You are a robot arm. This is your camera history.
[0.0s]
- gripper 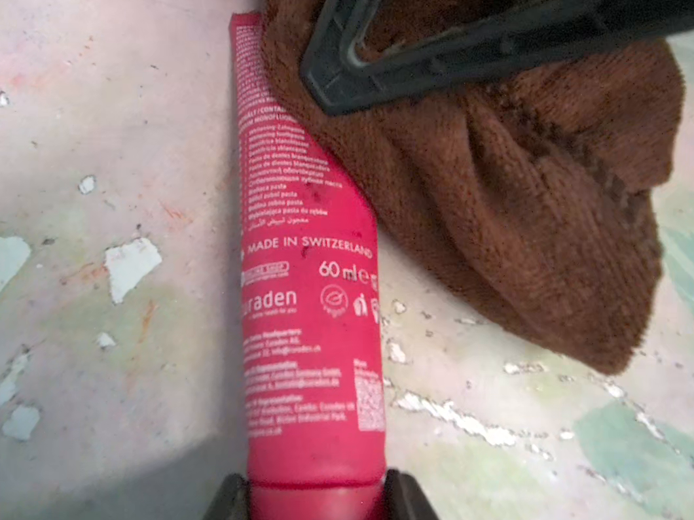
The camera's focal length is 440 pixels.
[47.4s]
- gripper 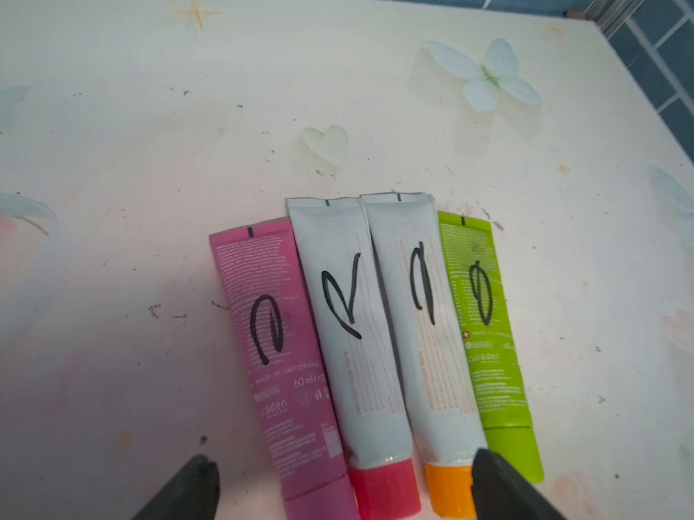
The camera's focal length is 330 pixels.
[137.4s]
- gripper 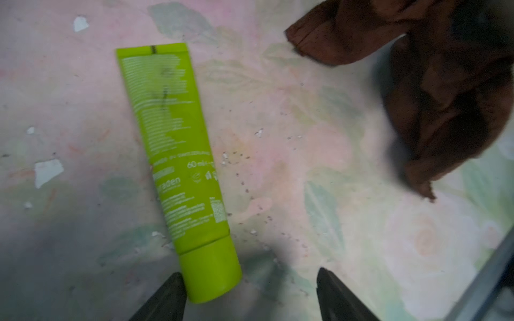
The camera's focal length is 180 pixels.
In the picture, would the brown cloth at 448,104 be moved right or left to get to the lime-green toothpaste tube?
left
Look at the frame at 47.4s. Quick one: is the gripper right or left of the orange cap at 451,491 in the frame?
left
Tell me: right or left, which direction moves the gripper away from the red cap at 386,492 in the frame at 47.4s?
left
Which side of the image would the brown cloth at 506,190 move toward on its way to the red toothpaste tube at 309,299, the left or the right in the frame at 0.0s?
left
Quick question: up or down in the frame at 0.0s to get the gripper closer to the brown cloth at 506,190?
up
